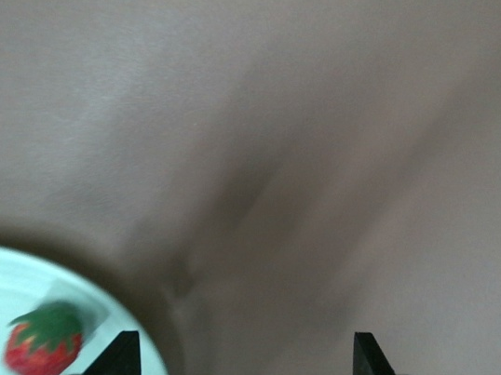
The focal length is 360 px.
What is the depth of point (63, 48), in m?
0.163
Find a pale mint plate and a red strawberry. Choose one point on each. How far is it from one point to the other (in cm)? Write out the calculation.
Pale mint plate: pixel (12, 282), depth ≈ 16.8 cm
Red strawberry: pixel (46, 339), depth ≈ 15.8 cm
Offset in the image plane ≈ 3.2 cm
Depth offset = 16.8 - 15.8 = 1.0 cm
Total distance = √(offset in the image plane² + depth offset²) = √(3.2² + 1.0²) = 3.4 cm
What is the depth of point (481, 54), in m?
0.213
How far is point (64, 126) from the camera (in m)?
0.169
